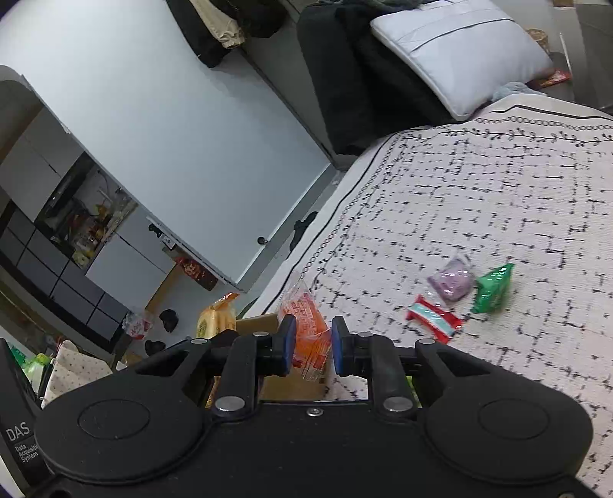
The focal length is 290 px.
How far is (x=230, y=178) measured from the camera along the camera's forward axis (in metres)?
1.355

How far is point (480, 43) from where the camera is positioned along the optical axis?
1.262 feet

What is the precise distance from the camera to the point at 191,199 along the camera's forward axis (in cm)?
126.2

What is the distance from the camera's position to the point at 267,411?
55mm

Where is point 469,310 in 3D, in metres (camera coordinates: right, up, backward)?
(0.163, -0.062, -0.267)

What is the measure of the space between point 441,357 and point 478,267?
0.832 feet

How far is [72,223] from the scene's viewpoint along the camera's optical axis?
200.4cm

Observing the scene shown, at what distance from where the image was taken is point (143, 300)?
7.301 ft

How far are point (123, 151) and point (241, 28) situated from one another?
755mm

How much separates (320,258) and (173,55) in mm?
1332

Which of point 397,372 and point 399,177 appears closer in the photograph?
point 397,372

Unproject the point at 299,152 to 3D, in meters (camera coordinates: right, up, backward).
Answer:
(-0.085, 0.567, -1.560)

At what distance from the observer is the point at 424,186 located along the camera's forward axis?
42.4 cm

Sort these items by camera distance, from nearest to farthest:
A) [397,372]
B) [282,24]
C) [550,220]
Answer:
[397,372] < [550,220] < [282,24]

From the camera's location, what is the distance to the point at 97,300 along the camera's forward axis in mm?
2309

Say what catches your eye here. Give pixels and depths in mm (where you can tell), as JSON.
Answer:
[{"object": "red-white-teal striped packet", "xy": [433, 318], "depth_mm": 277}, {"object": "green foil packet", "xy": [492, 287], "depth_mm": 226}, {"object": "clear orange-red snack packet", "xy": [304, 326]}, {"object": "grey-white pillow", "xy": [459, 50], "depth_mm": 395}, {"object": "pale purple pouch", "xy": [452, 283], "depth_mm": 280}]

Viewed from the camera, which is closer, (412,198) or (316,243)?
(412,198)

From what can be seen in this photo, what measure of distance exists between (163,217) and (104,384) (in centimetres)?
133.4
